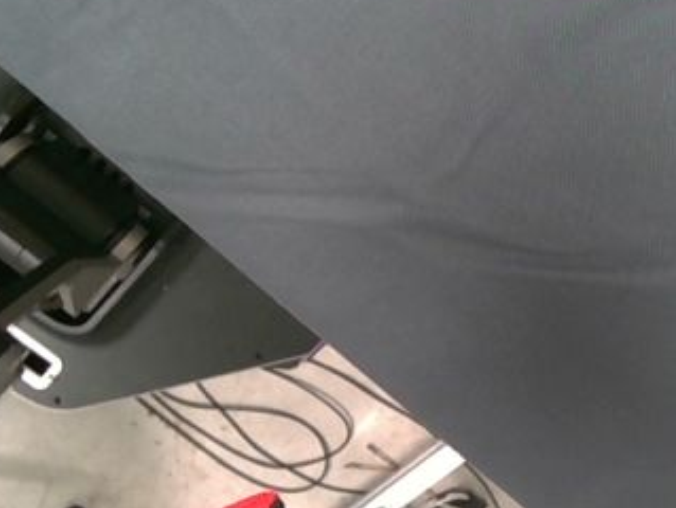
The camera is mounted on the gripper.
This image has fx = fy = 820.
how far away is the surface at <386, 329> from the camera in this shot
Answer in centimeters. 29.8
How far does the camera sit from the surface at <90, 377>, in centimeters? 107.5
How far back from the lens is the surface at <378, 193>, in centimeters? 27.8
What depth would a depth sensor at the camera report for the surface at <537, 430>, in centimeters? 30.5
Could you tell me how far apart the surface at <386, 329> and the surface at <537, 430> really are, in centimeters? 7.1
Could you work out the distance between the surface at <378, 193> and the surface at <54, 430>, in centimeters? 147.8
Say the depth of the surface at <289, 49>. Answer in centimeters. 26.4
